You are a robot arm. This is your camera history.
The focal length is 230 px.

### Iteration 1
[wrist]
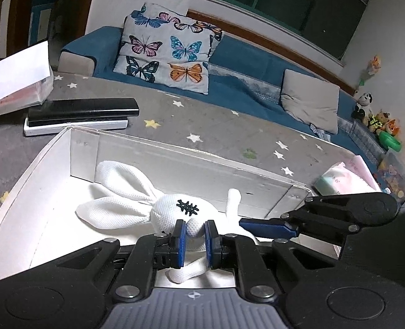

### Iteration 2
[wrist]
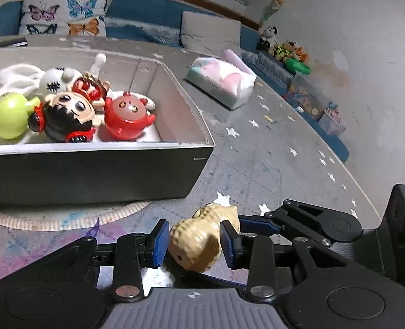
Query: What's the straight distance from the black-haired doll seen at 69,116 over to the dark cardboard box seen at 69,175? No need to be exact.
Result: Looks like 64 millimetres.
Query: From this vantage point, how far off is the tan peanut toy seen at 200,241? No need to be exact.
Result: The camera is 154 millimetres from the tan peanut toy seen at 200,241.
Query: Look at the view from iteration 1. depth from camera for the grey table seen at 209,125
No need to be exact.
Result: Looks like 411 millimetres.
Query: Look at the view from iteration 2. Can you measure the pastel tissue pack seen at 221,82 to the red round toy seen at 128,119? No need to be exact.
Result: About 238 millimetres apart.
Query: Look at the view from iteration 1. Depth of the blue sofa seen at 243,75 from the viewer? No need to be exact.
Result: That's 1653 millimetres.
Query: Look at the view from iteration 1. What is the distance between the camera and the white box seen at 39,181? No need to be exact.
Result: I'd estimate 146 millimetres.
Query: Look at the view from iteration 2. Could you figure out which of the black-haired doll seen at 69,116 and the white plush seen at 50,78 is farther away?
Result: It would be the white plush.
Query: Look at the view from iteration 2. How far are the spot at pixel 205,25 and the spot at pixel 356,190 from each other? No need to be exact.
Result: Estimated: 1729 millimetres.
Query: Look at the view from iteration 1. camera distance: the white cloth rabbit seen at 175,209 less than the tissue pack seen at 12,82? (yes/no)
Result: Yes
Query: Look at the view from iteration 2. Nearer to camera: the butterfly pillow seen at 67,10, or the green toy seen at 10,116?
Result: Closer: the green toy
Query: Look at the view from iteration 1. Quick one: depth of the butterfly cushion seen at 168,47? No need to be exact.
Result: It's about 1265 millimetres away.
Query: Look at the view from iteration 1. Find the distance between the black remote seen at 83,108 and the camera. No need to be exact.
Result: 272 millimetres from the camera.
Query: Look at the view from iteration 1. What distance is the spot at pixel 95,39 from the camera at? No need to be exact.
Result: Somewhere near 999 millimetres.
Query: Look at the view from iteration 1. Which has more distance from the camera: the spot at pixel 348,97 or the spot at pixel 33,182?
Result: The spot at pixel 348,97.
